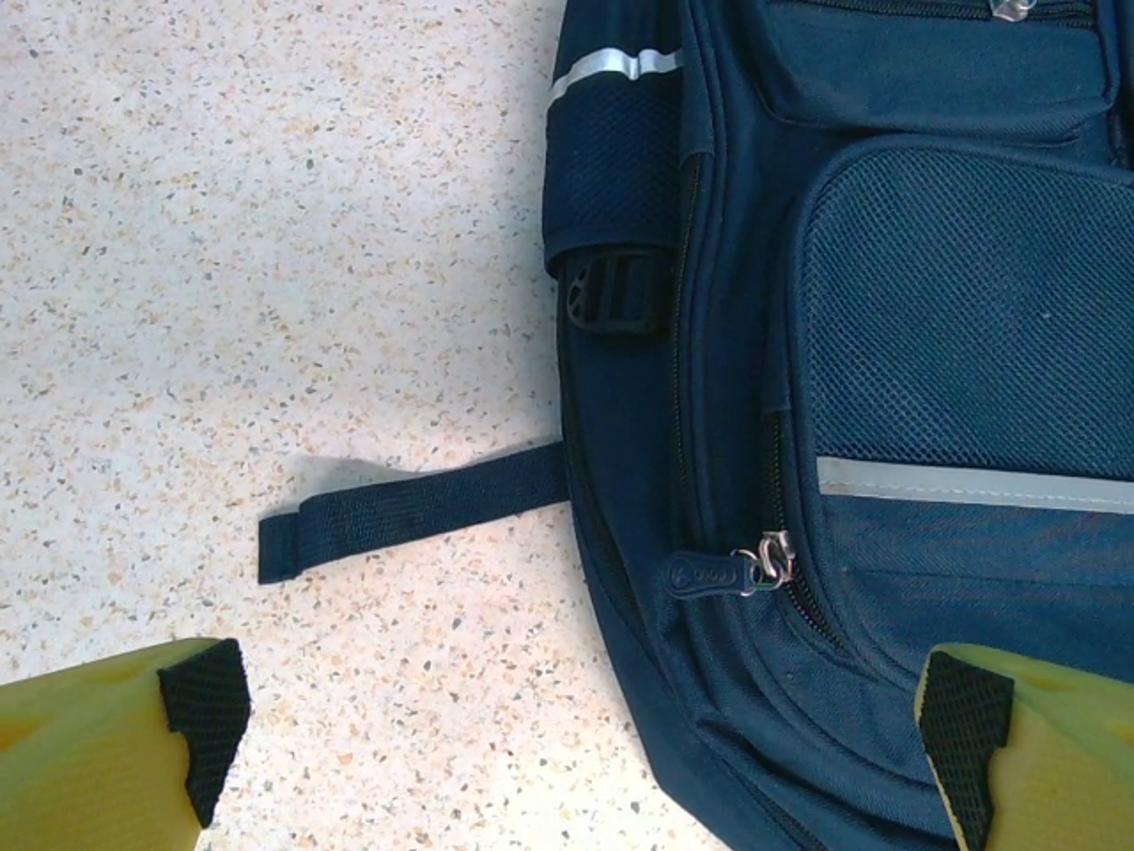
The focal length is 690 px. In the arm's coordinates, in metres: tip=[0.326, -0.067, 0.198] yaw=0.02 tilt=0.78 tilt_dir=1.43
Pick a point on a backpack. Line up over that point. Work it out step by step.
Backpack: at (840, 220)
Spot straight below the gripper: (506, 652)
Offset right in the picture ≈ 0.081 m
Offset up in the picture ≈ 0.114 m
Picture right, in the arm's axes = (cos(yaw), sin(yaw)) = (cos(0.02), sin(0.02)) = (1.000, 0.020)
Picture up, in the arm's axes = (-sin(yaw), cos(yaw)) = (-0.020, 1.000)
Move = offset right × picture right + offset up × picture up = 0.081 × (1.000, 0.020) + 0.114 × (-0.020, 1.000) = (0.079, 0.116) m
Target = tip + move = (0.326, -0.067) + (0.079, 0.116) = (0.405, 0.049) m
Length of the move = √(0.079² + 0.116²) = 0.140 m
Already lined up (within 0.02 m)? 0.140 ≥ 0.02, so no
